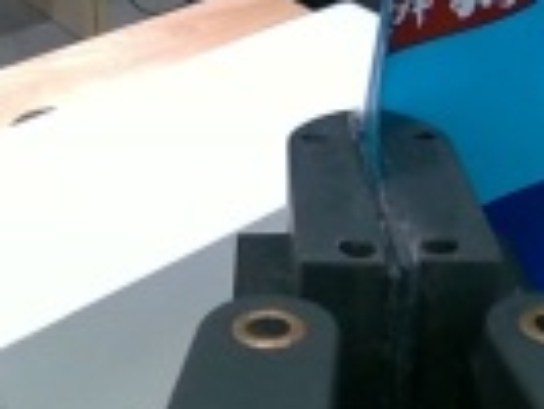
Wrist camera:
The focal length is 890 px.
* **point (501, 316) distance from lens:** 7 cm
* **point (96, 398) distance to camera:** 32 cm
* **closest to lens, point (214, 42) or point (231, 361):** Point (231, 361)
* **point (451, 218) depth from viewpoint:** 9 cm
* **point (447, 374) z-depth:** 8 cm
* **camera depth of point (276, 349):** 7 cm
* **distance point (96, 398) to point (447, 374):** 25 cm
